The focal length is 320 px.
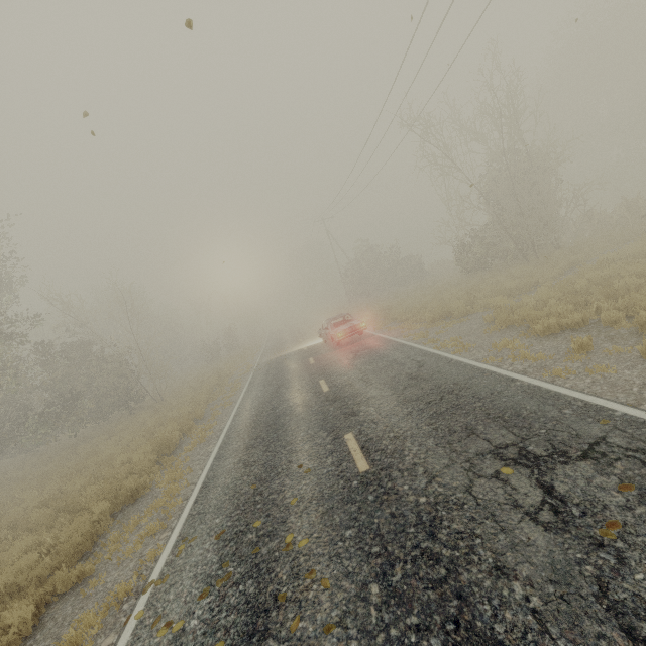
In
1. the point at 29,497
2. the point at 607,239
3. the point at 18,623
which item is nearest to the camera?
the point at 18,623

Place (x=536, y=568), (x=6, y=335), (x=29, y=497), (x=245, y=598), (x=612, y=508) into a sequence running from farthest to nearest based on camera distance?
(x=6, y=335) > (x=29, y=497) > (x=245, y=598) > (x=612, y=508) > (x=536, y=568)

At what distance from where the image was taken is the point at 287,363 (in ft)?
58.3

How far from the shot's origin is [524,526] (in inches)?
129

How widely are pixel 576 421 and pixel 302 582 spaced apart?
13.9ft

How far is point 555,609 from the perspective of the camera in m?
2.52

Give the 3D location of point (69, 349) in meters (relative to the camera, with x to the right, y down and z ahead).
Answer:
(-17.30, 1.82, 22.02)

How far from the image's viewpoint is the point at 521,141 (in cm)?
1836

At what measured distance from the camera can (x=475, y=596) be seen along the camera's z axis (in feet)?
9.29

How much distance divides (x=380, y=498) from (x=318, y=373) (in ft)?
27.2

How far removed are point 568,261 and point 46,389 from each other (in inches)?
1174

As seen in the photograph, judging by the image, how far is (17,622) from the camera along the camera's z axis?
16.3 feet

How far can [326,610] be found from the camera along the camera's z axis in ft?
10.7

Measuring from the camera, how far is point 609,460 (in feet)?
12.2

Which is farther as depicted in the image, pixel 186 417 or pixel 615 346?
pixel 186 417

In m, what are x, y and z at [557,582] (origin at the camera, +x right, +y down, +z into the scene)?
(1.96, 2.17, 2.69)

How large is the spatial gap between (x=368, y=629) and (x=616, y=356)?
21.3 feet

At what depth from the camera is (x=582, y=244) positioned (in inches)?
687

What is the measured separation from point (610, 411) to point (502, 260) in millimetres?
21471

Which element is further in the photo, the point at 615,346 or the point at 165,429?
the point at 165,429
